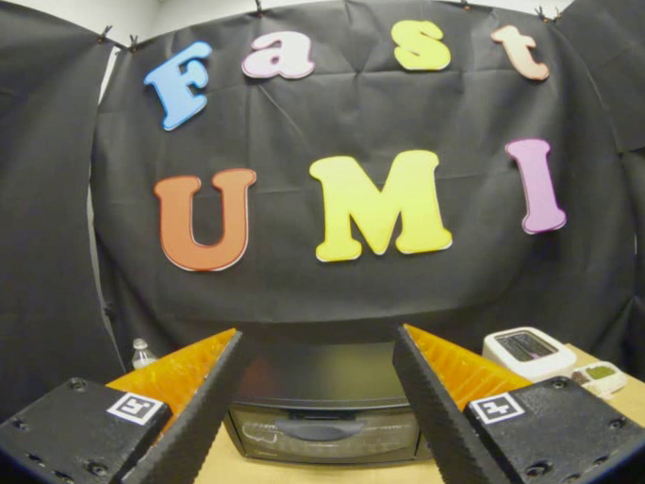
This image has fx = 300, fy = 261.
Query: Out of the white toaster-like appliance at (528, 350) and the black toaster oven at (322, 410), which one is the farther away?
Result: white toaster-like appliance
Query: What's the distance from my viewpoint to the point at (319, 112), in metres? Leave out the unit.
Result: 0.791
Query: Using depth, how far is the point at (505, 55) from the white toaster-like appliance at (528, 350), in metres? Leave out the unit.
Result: 1.077
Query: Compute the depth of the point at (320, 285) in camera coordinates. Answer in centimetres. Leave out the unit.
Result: 75.7
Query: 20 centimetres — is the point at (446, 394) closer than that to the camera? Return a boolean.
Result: True
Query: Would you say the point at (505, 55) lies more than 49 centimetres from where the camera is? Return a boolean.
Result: True
